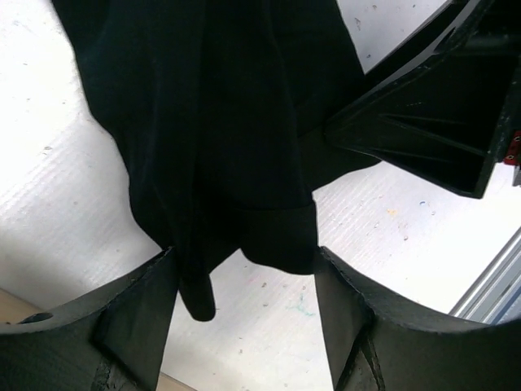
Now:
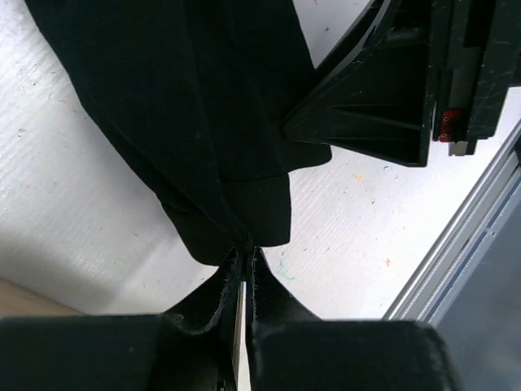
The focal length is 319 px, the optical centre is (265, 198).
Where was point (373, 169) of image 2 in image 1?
[408, 203]
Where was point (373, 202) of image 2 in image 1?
[405, 239]
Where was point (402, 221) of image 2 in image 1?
[436, 261]
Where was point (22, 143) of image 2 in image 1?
[47, 161]
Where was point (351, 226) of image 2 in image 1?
[380, 262]
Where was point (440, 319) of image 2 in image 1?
hidden
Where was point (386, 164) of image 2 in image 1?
[423, 200]
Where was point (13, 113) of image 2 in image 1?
[41, 131]
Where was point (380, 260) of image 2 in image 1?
hidden
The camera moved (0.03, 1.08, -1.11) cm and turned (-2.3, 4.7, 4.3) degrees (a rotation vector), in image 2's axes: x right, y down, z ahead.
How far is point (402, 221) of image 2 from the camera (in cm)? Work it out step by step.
In image 1: (436, 261)
Lens distortion: small
Without the rotation = (436, 261) rotated by (2.3, -4.7, -4.3) degrees = (406, 234)
Disparity in y = 234 - 221 = 13 px
Pixels from centre = 234 - 198 = 36 px
Depth = (focal length * move down - pixels from centre * move ahead) / disparity = (319 * 1.08 - 36 * (-1.11)) / 13 = (344.52 - (-39.96)) / 13 = 384.48 / 13 = 29.6 cm
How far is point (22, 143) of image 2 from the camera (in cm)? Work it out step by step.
In image 1: (47, 161)
Lens distortion: small
Without the rotation = (47, 161) rotated by (2.3, -4.7, -4.3) degrees = (2, 164)
Disparity in y = 164 - 143 = 21 px
Pixels from centre = 164 - 198 = -34 px
Depth = (focal length * move down - pixels from centre * move ahead) / disparity = (319 * 1.08 - (-34) * (-1.11)) / 21 = (344.52 - 37.74) / 21 = 306.78 / 21 = 14.6 cm
